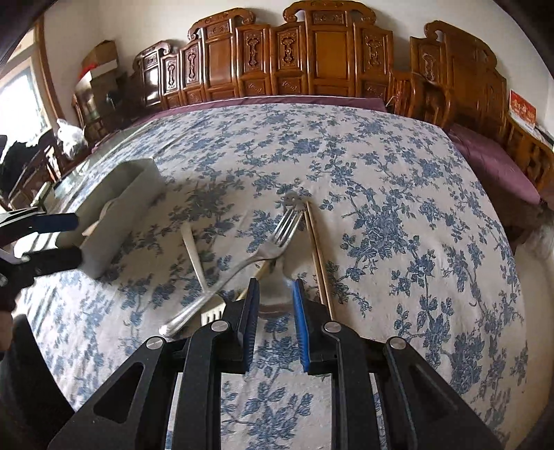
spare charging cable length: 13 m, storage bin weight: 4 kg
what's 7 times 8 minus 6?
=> 7 times 8 minus 6 is 50.
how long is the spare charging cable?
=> 13 m
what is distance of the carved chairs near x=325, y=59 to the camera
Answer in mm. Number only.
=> 843
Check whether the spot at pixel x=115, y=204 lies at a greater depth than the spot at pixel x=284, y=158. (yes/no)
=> no
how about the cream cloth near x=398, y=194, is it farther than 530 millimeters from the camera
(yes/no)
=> no
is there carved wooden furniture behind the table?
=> yes, there is
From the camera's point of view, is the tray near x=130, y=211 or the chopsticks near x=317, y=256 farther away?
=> tray
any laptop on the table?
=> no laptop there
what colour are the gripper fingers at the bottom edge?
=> black
